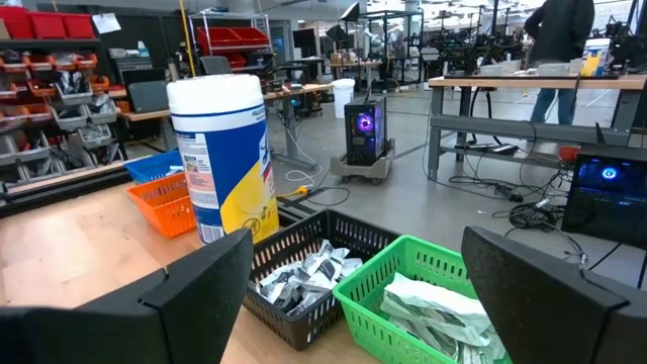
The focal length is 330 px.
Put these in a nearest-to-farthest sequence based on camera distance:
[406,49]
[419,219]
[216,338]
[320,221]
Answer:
[216,338] < [320,221] < [419,219] < [406,49]

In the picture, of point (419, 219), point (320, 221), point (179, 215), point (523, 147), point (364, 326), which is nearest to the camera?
point (364, 326)

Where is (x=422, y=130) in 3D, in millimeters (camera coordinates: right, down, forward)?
(1083, -585, 3654)

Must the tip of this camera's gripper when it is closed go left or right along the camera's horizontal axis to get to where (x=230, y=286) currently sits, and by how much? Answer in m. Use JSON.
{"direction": "left", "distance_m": 0.036}

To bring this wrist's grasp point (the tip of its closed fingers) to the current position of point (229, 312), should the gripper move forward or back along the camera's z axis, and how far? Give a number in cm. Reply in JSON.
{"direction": "back", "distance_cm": 2.2}

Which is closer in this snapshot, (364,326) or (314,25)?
(364,326)

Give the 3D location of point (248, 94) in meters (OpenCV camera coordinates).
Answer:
(-0.079, -0.091, 0.334)

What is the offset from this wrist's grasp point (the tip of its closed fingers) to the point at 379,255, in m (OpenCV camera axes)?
(0.040, 0.048, 0.195)

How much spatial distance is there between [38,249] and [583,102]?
425.6 centimetres

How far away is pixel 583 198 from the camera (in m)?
1.734

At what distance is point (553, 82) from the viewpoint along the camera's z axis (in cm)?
160.5

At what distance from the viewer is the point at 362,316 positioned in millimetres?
246

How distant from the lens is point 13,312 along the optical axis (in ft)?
0.115

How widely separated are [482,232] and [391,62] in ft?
16.167

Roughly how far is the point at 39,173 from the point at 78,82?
50.2 cm

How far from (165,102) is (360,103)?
4.259 feet

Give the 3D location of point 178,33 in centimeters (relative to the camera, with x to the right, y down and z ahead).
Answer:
(-174.3, -177.4, 385.3)

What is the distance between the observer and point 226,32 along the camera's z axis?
3985 mm

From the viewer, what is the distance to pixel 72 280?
1.256ft

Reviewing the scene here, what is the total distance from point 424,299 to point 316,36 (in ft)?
15.349

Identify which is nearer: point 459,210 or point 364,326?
point 364,326

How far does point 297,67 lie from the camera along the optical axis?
164.15 inches

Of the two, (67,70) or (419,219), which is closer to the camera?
(67,70)

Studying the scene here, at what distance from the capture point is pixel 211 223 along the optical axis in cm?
39.7

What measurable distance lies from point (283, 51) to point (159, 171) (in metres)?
4.253

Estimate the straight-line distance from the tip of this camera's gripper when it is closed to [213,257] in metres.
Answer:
0.047

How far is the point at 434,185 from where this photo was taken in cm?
261.6
